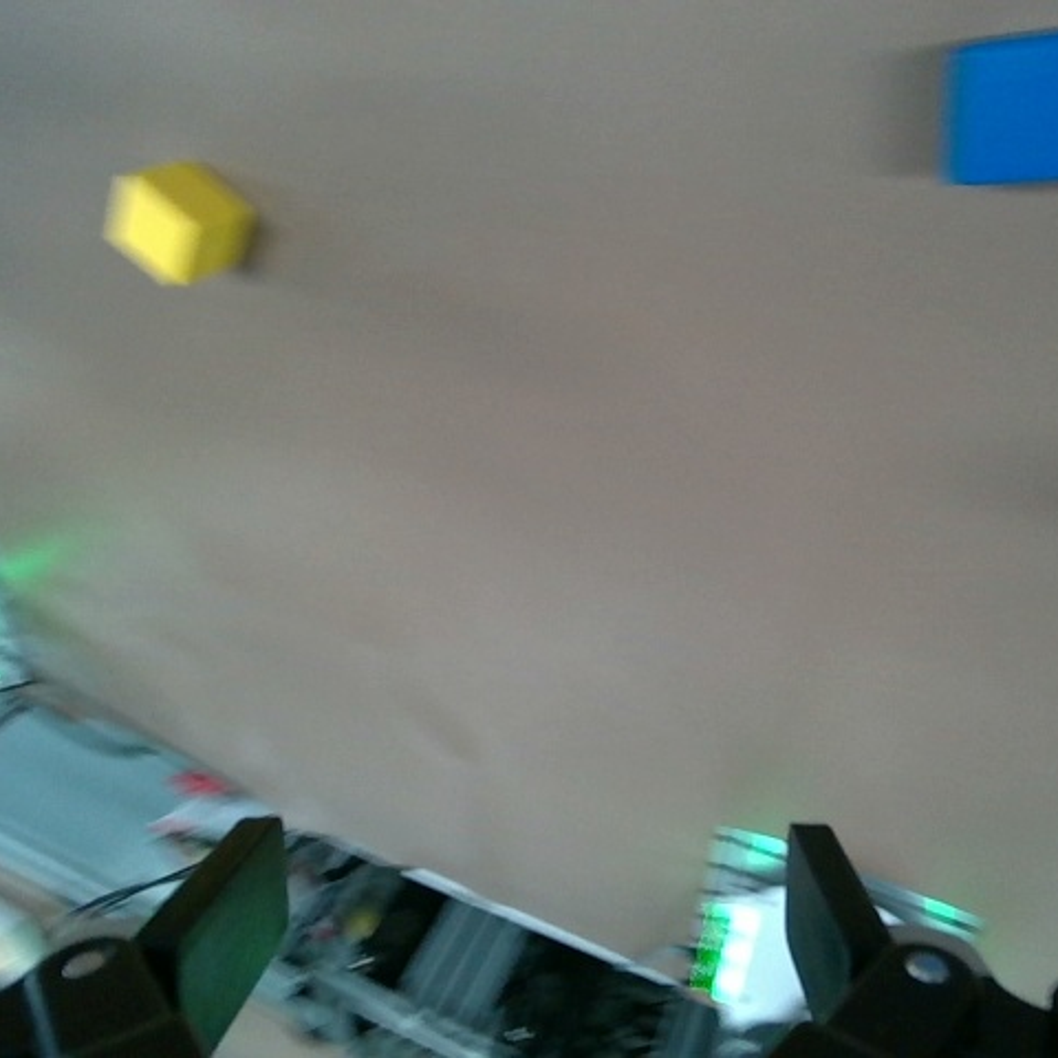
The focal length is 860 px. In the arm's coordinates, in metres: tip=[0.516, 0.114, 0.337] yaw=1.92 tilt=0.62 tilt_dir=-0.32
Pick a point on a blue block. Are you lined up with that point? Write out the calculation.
Blue block: pixel (1030, 98)
Going straight down, the gripper lands at: (849, 304)
Error right in the picture ≈ 0.059 m
Error up in the picture ≈ 0.100 m
Picture right, in the arm's axes = (cos(yaw), sin(yaw)) = (cos(1.92), sin(1.92)) = (-0.342, 0.940)
Picture up, in the arm's axes = (-sin(yaw), cos(yaw)) = (-0.940, -0.342)
Move = error right × picture right + error up × picture up = 0.059 × (-0.342, 0.940) + 0.100 × (-0.940, -0.342) = (-0.114, 0.021) m
Target = tip + move = (0.516, 0.114) + (-0.114, 0.021) = (0.402, 0.135) m
Length of the move = √((-0.114)² + 0.021²) = 0.116 m
Lined up (within 0.02 m)? 0.116 ≥ 0.02, so no
